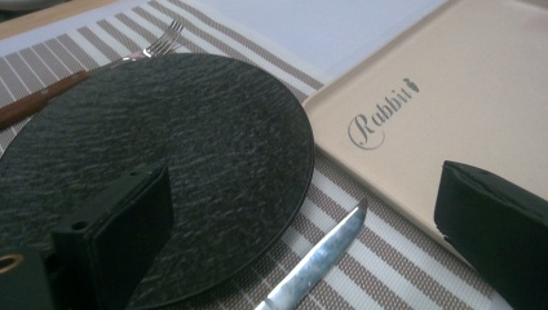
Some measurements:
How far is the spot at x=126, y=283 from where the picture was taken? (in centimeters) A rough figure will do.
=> Depth: 7 cm.
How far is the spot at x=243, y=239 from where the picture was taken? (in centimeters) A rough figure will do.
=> 16 cm.
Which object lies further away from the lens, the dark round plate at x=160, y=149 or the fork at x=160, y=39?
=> the fork
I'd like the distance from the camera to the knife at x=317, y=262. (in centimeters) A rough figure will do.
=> The knife at x=317, y=262 sits about 17 cm away.
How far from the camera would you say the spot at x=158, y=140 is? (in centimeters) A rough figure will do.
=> The spot at x=158, y=140 sits about 21 cm away.
